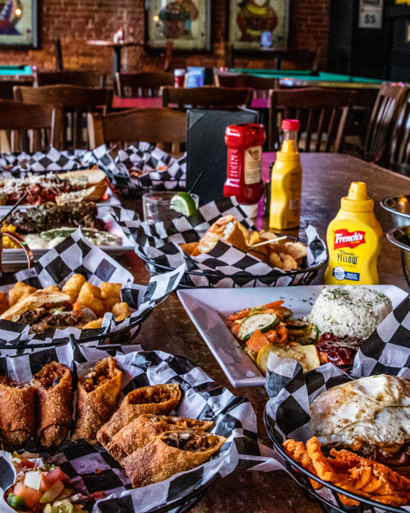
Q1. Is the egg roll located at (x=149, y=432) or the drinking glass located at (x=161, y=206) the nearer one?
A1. Should be the egg roll.

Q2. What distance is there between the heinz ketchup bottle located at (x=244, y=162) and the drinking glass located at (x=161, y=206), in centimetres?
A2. They're about 16.9 centimetres apart.

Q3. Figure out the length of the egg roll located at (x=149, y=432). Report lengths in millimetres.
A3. I'd guess 112 millimetres.

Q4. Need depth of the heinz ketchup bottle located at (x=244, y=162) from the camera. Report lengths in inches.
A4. 58.2 inches or so.

